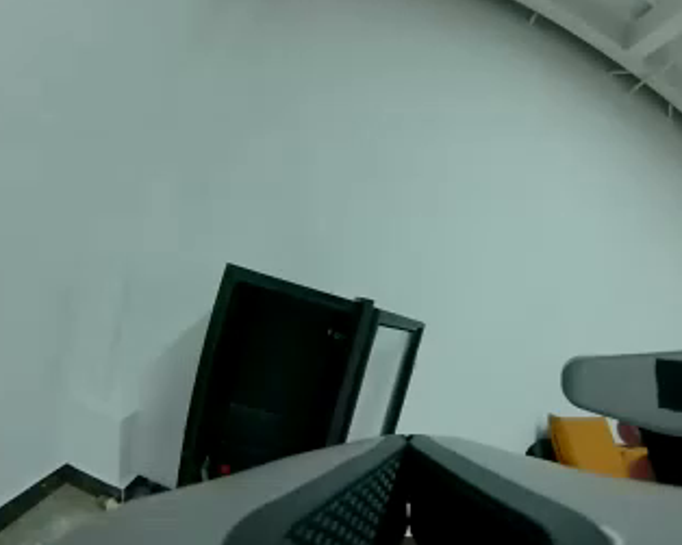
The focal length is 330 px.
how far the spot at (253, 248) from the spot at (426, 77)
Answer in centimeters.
roughly 104.0cm

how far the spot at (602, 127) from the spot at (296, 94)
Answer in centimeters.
roughly 155.0cm

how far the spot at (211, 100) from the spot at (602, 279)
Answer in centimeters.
roughly 190.3cm

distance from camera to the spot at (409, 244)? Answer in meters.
roughly 1.248m

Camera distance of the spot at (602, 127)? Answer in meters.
roughly 1.308m

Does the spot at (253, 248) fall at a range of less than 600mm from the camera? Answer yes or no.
no

